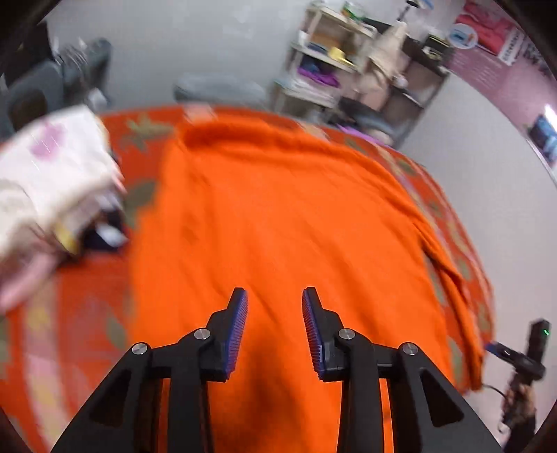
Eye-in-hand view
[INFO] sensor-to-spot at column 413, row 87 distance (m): 0.96
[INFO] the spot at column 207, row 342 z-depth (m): 0.07
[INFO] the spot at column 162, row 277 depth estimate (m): 0.17
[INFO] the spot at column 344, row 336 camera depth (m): 0.08
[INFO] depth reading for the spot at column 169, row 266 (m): 0.18
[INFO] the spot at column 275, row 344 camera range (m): 0.18
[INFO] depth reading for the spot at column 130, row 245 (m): 0.18
